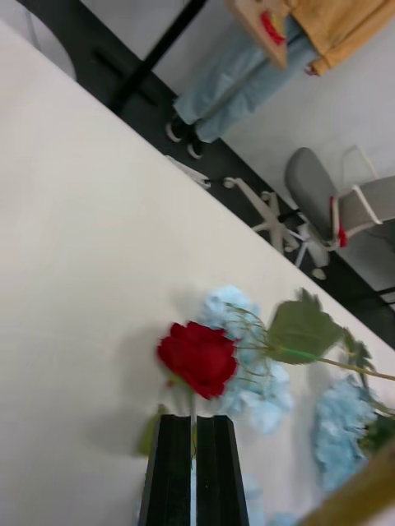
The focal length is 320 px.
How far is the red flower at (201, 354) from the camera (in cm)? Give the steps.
Physical size ≈ 7.5 cm
Edge pixels: (170, 331), (230, 376)
Size in pixels = √((230 − 170)² + (376 − 331)²) = 75 px
Depth = focal length × physical size / size in pixels = 320 × 7.5 / 75 = 32.0 cm
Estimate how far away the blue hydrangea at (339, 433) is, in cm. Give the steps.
Physical size ≈ 7.1 cm
Edge pixels: (314, 431), (361, 436)
Size in pixels = √((361 − 314)² + (436 − 431)²) = 47 px
Depth = focal length × physical size / size in pixels = 320 × 7.1 / 47 = 48.3 cm
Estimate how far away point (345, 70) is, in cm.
169.0
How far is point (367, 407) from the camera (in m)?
0.484
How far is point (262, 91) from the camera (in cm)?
156.3
